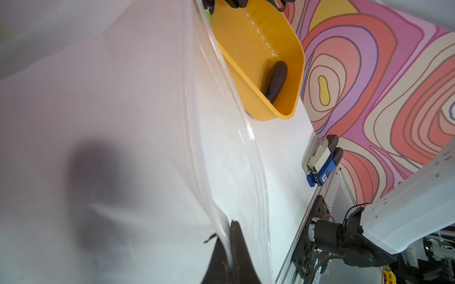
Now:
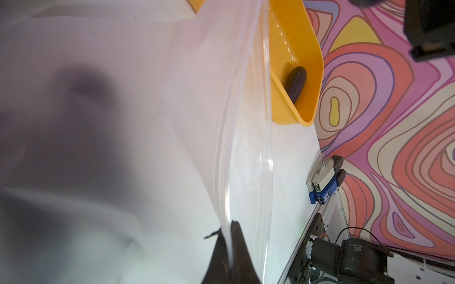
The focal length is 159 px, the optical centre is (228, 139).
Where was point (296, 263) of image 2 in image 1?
[299, 247]
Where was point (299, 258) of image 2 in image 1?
[302, 242]
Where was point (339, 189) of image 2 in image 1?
[341, 167]
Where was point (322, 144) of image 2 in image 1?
[317, 126]
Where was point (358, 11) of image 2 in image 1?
out of view
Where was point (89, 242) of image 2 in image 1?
[74, 255]
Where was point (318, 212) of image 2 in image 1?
[319, 194]
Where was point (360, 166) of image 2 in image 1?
[358, 141]
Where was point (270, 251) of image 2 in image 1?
[269, 239]
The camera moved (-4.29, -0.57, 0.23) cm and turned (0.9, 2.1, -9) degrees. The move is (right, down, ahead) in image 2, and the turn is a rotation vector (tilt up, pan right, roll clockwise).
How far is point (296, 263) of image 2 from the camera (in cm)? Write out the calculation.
Match in image 1: (299, 247)
Lens distortion: small, but non-square pixels can throw off triangulation
Depth by eye ≈ 34.8 cm
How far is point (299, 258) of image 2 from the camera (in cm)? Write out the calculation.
Match in image 1: (302, 242)
Lens distortion: small, but non-square pixels can throw off triangulation
Depth by eye ≈ 35.6 cm
